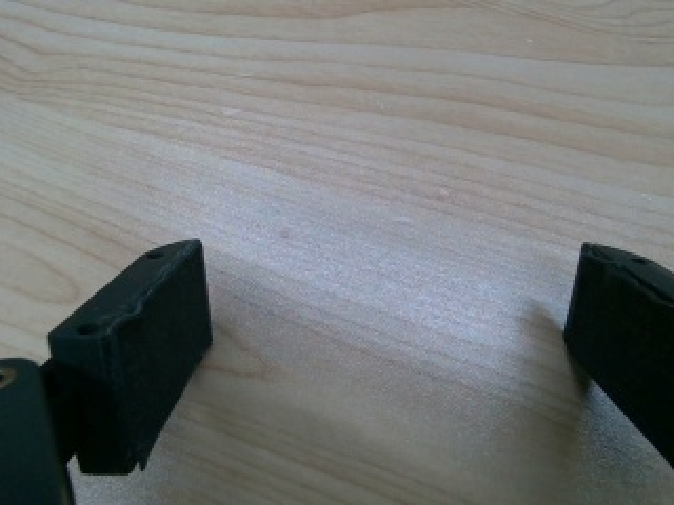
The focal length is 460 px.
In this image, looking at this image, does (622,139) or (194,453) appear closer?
(194,453)

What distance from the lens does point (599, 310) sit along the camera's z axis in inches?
3.12

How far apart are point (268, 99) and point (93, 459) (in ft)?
0.335

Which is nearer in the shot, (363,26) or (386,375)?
(386,375)

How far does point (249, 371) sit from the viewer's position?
9.8 cm

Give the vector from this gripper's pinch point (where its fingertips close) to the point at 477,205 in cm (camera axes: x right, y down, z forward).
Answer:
(2.4, -1.9, 0.4)

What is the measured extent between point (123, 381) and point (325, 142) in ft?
0.275

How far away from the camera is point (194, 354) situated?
0.284ft

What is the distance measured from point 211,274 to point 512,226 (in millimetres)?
74

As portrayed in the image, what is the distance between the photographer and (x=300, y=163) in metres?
0.123

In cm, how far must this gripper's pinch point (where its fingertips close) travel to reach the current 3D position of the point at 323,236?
1.8

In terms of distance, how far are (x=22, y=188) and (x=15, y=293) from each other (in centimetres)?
3.1

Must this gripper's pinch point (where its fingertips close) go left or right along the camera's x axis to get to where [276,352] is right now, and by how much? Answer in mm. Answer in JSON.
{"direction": "left", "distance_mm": 25}

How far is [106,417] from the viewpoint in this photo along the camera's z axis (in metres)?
0.062

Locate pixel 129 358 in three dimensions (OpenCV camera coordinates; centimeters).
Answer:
(-2.8, 1.5, 6.4)

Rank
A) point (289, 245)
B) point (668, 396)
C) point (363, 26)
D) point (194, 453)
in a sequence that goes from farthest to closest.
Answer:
point (363, 26) → point (289, 245) → point (194, 453) → point (668, 396)

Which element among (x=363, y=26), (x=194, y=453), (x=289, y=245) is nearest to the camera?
(x=194, y=453)

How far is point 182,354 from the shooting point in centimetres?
8.0

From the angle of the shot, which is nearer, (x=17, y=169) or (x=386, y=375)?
(x=386, y=375)

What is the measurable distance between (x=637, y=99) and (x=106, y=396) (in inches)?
5.99

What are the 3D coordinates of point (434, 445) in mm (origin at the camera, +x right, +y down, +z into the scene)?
(20, 38, 91)

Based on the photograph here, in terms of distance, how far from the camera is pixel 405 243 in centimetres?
11.1

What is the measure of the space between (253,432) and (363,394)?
0.023 m

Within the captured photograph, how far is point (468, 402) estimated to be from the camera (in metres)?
0.094

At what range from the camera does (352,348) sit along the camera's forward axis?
10.0cm

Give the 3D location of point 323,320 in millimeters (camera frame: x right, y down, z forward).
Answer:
(-3, 15, 103)

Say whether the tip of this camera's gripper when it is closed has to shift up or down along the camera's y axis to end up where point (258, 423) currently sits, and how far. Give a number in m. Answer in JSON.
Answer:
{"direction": "down", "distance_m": 0.028}
